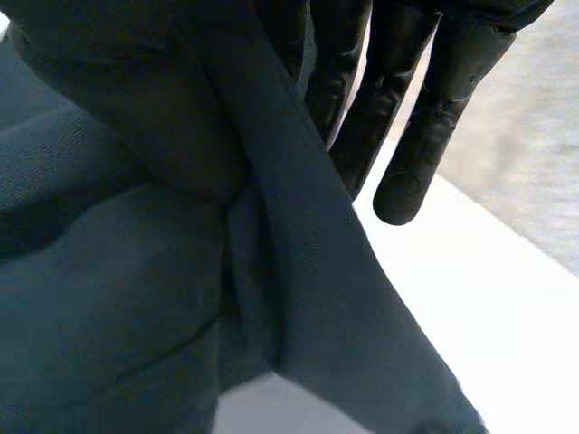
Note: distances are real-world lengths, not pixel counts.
The distance from the point at 512,413 to the point at 561,54 is 0.506 metres.
The point at 578,308 and the point at 577,101 are 0.294 metres apart.
The distance from the camera to the point at 577,101 exceeds that to the point at 512,413 by 0.229 metres.
